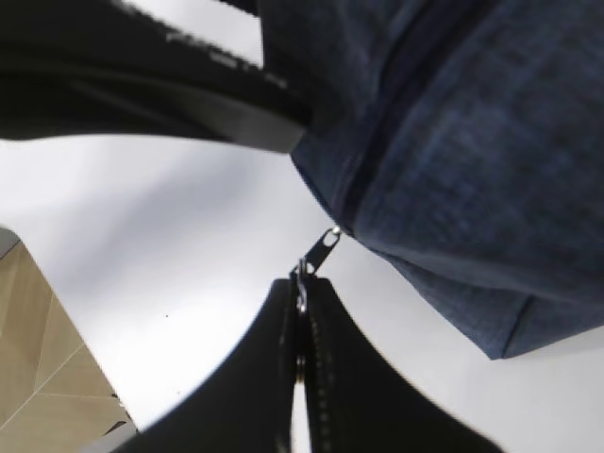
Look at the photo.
What's the z-distance of the point at 101,344 from the camera? I need it in centimeters. Leave out the unit.
Answer: 27.1
What distance is the point at 234,395 from the camera at? I need it in centimeters. Leave out the unit.
Answer: 6.9
I want to know how far the point at 224,370 is from the camera. I need it in centimeters. Leave out the unit.
Answer: 7.6
How far is the point at 167,297 from where the picture was taken? I need it in centimeters. Leave out the unit.
Answer: 26.7
